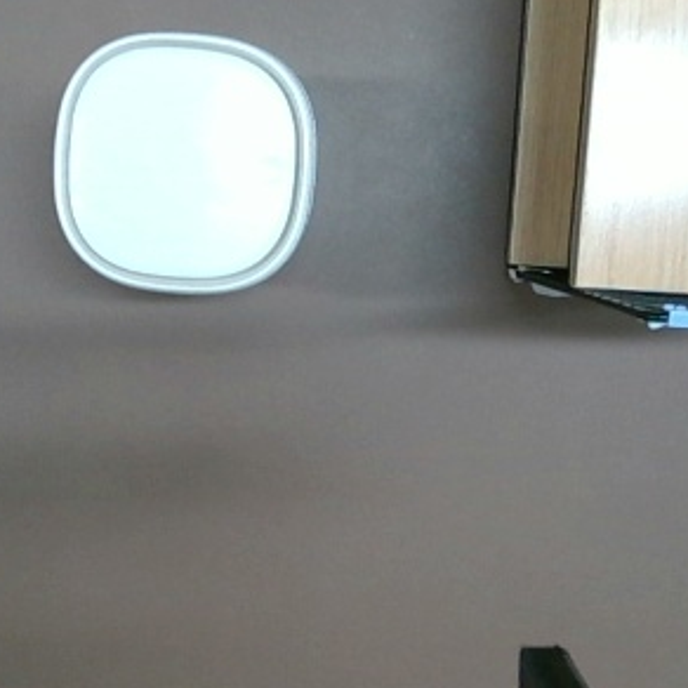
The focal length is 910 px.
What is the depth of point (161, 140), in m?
0.45
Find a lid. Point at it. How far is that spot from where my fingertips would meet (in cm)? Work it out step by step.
Where the fingertips would meet: at (259, 641), depth ≈ 15.5 cm
Lid: at (182, 133), depth ≈ 45.4 cm
Ahead = object depth − fingertip depth = 45.4 − 15.5 = 29.9 cm
Right of the fingertips ≈ -5.7 cm
Down from the fingertips ≈ -15.2 cm
Straight-line distance = √(ahead² + right² + down²) = √(29.9² + (-5.7)² + (-15.2)²) = 34.0 cm
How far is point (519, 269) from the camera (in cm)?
57.0
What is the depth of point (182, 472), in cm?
61.9
